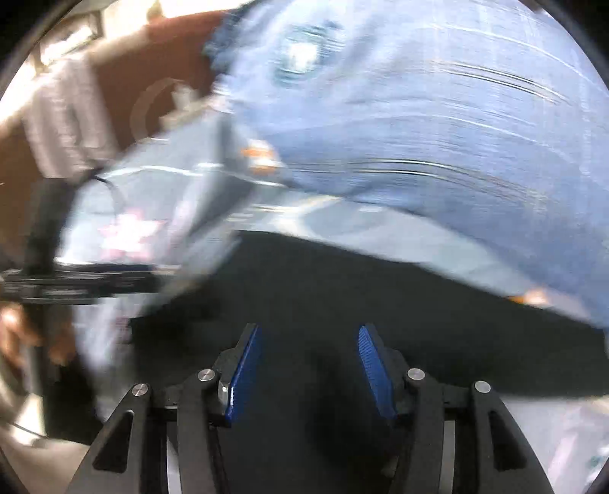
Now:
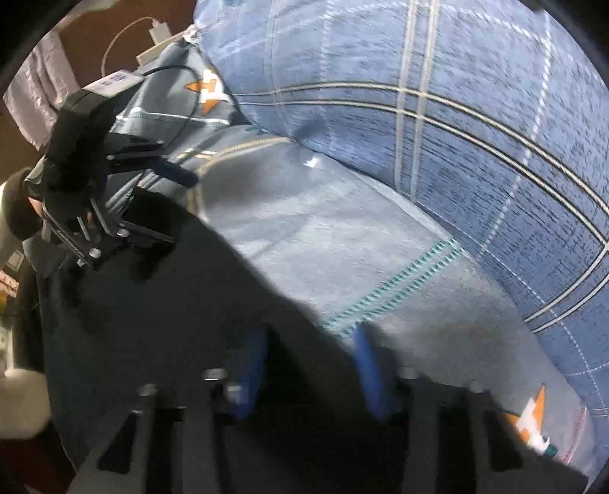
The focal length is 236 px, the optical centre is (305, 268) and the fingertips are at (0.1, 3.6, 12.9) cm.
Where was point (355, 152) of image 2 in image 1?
[406, 201]
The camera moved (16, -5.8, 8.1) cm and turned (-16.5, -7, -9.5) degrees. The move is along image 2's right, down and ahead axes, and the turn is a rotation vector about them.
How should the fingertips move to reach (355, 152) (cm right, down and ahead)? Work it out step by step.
In image 1: (406, 201)
Lens distortion: too large to triangulate
Depth ≈ 18.0 cm
Right of the camera ≈ 4.2 cm
Down from the camera ≈ -9.9 cm
From the fingertips = (right, down, depth) - fingertips = (4.2, -9.9, 18.0) - (0.1, 3.6, 12.9) = (4.1, -13.5, 5.1) cm
Between the fingers? no
